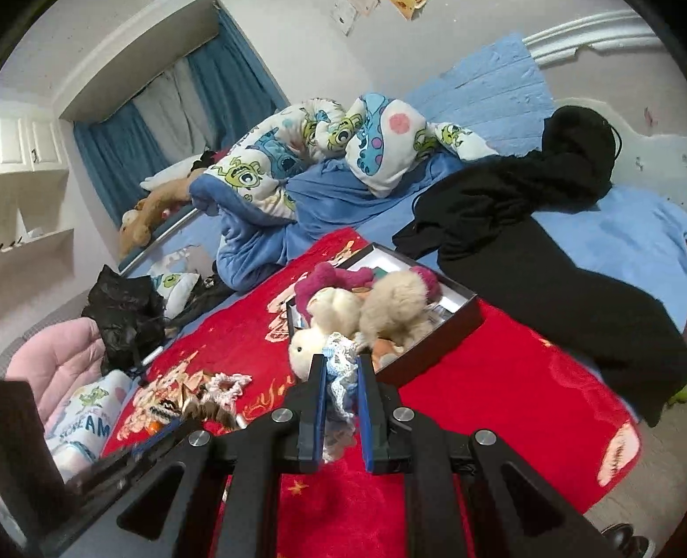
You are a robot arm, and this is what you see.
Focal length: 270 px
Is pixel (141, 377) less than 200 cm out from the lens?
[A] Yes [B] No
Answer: [A]
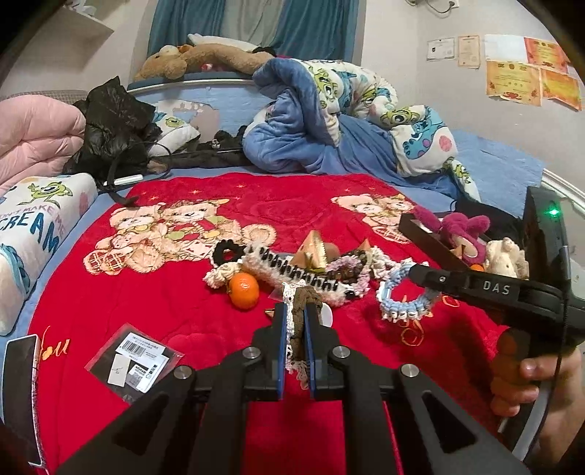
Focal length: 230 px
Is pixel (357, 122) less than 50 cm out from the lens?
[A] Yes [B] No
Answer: [B]
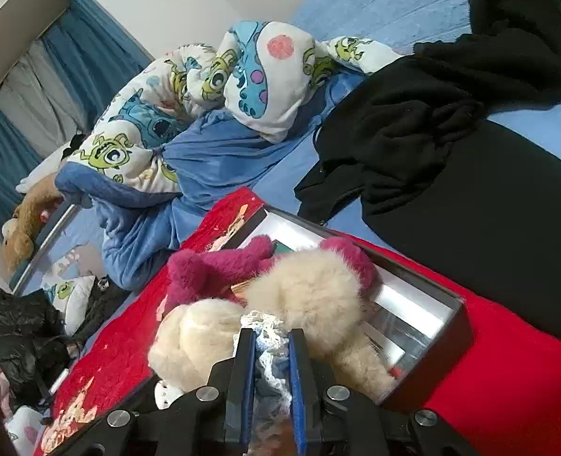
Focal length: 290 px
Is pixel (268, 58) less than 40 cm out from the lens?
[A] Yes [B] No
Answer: [B]
